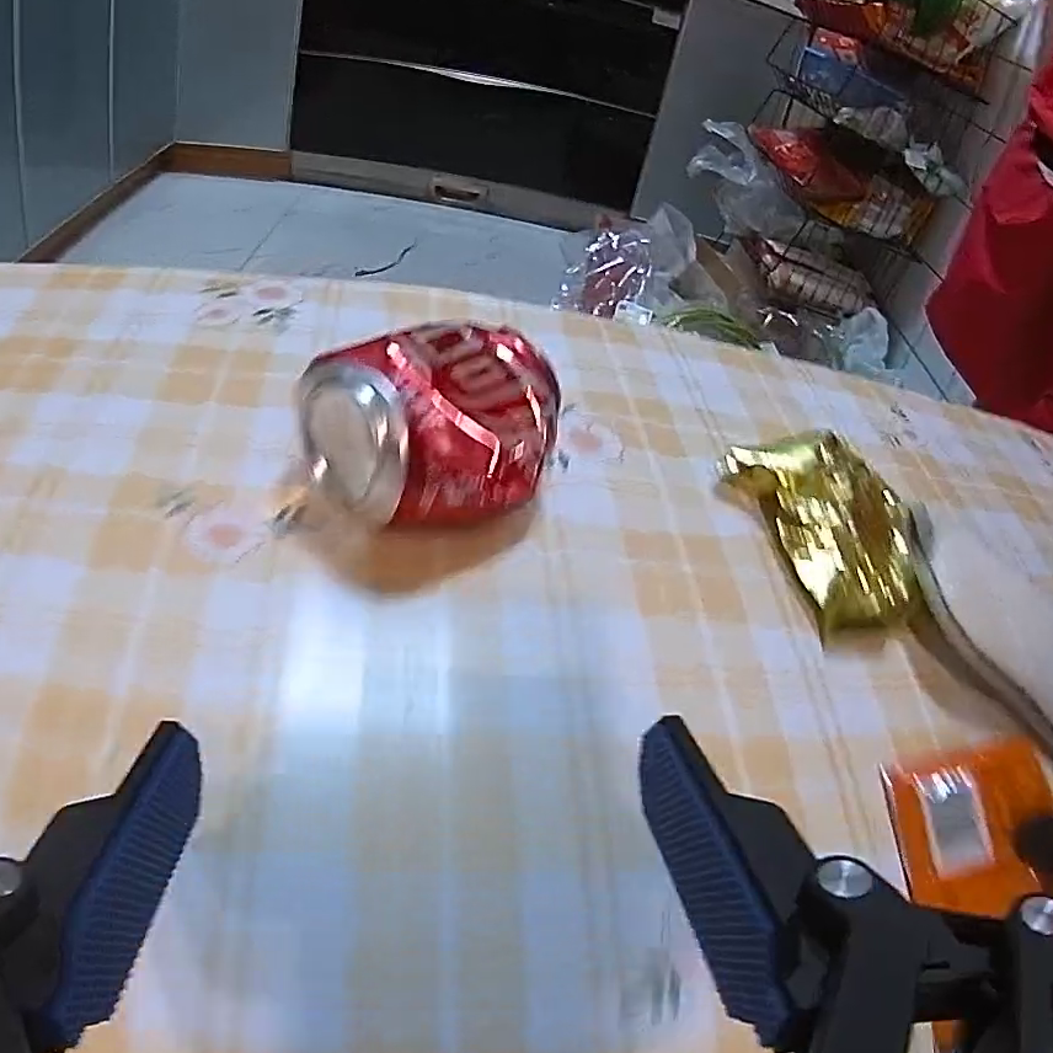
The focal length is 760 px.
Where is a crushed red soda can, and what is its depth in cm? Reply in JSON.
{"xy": [434, 425], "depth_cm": 27.4}
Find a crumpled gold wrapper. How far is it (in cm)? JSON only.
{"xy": [828, 523], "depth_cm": 31.2}
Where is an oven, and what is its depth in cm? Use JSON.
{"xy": [496, 55], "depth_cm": 156.8}
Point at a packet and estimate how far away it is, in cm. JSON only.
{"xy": [969, 818], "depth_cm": 21.4}
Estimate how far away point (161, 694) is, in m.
0.229
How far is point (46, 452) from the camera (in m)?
0.299
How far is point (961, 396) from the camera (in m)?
1.012
